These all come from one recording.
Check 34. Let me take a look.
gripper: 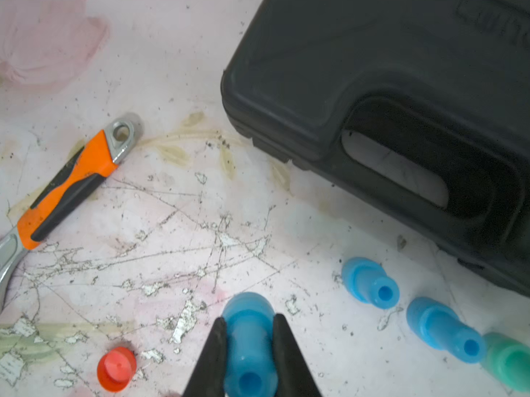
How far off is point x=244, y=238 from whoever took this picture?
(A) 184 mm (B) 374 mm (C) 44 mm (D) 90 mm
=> A
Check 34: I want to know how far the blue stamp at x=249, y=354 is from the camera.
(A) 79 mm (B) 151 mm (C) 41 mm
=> A
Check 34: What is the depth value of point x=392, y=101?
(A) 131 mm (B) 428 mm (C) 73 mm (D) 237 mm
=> A
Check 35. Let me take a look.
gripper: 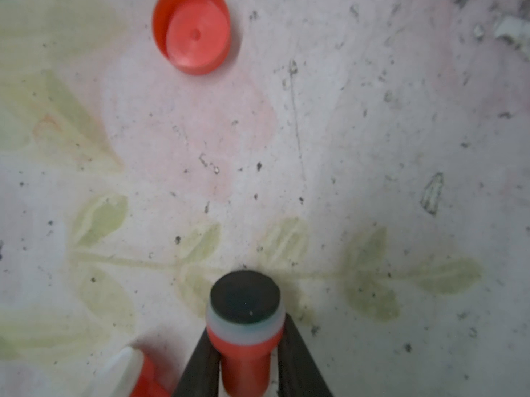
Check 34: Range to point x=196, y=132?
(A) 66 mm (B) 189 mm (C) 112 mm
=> B
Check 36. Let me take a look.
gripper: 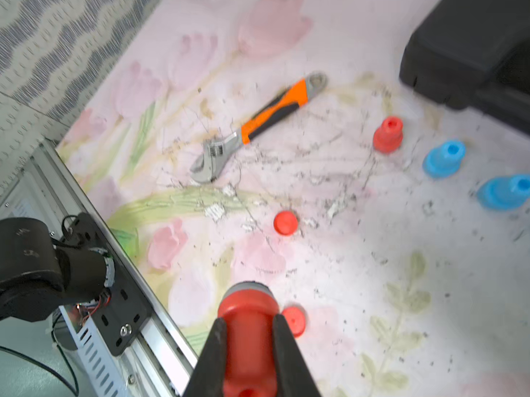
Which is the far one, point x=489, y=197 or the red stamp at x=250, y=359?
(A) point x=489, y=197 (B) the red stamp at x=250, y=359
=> A
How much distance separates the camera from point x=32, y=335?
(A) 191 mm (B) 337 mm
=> B
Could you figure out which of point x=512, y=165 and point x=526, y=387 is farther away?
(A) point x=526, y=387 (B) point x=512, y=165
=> B
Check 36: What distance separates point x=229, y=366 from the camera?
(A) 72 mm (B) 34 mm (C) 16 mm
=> A
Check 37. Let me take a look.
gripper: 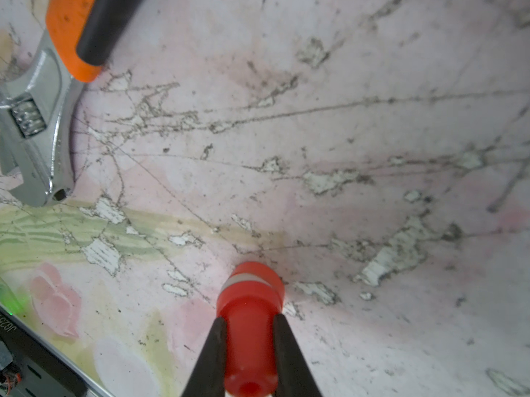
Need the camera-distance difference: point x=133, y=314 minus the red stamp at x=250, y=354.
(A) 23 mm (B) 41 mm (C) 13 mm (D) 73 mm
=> D
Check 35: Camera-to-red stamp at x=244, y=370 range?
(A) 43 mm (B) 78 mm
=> B
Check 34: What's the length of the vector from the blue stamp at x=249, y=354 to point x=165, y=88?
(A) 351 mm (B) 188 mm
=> B
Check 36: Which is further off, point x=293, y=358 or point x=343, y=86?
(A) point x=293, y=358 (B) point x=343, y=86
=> B
